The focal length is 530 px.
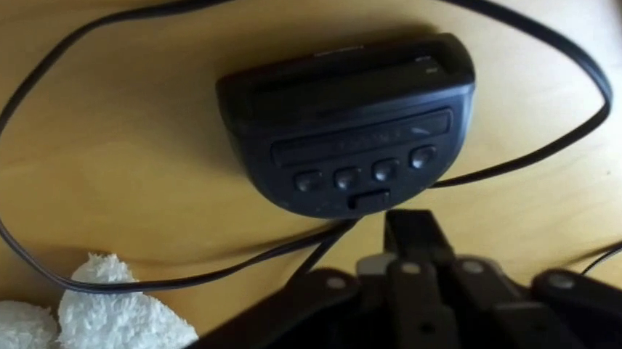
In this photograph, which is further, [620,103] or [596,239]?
[596,239]

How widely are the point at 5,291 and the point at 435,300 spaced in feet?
0.712

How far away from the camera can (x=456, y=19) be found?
8.80 inches

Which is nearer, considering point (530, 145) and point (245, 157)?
point (245, 157)

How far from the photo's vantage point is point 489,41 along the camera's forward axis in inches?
9.11

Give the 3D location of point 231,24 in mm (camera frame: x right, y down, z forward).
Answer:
(-31, -58, 207)

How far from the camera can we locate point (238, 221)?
0.250 m

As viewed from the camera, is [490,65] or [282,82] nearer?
[282,82]

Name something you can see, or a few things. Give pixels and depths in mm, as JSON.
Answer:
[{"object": "adapter", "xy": [341, 99], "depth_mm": 193}]

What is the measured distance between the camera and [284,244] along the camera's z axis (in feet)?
0.858

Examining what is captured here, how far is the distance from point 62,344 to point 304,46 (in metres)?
0.160

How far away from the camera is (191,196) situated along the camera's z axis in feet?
0.784

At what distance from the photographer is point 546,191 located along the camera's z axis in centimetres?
27.7

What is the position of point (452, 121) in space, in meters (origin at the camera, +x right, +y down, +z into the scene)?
(0.053, -0.020, 0.202)

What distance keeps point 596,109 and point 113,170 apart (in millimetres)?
226

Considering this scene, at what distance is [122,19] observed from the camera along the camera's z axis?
197mm

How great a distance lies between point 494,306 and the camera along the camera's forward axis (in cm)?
10.4

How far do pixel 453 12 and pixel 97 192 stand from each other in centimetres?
16.8
